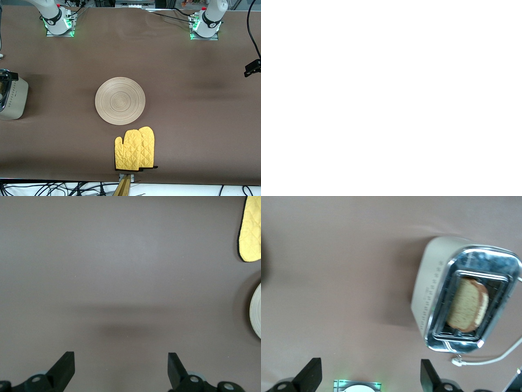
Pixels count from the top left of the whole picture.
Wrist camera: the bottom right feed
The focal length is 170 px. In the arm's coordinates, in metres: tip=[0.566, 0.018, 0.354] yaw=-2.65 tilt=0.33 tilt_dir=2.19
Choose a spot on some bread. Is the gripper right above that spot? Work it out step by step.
Bread: at (467, 305)
Going straight down, the gripper lands at: (373, 269)
Offset right in the image ≈ 0.181 m
Offset up in the image ≈ -0.021 m
Image right, in the arm's axes = (cos(yaw), sin(yaw)) = (cos(-2.65), sin(-2.65)) = (-0.882, -0.472)
Image up, in the arm's axes = (-sin(yaw), cos(yaw)) = (0.472, -0.882)
Move = offset right · image right + offset up · image up = 0.181 · (-0.882, -0.472) + (-0.021) · (0.472, -0.882) = (-0.170, -0.067) m
New position = tip + move = (0.566, 0.018) + (-0.170, -0.067) = (0.396, -0.049) m
Distance to move = √((-0.170)² + (-0.067)²) = 0.183 m
Lined up (within 0.02 m)? 0.183 ≥ 0.02, so no
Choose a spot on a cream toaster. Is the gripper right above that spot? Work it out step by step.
Cream toaster: at (428, 292)
Going straight down, the gripper lands at: (373, 269)
Offset right in the image ≈ 0.125 m
Offset up in the image ≈ -0.021 m
Image right, in the arm's axes = (cos(yaw), sin(yaw)) = (cos(-2.65), sin(-2.65)) = (-0.882, -0.472)
Image up, in the arm's axes = (-sin(yaw), cos(yaw)) = (0.472, -0.882)
Move = offset right · image right + offset up · image up = 0.125 · (-0.882, -0.472) + (-0.021) · (0.472, -0.882) = (-0.120, -0.040) m
New position = tip + move = (0.566, 0.018) + (-0.120, -0.040) = (0.446, -0.022) m
Distance to move = √((-0.120)² + (-0.040)²) = 0.126 m
Lined up (within 0.02 m)? 0.126 ≥ 0.02, so no
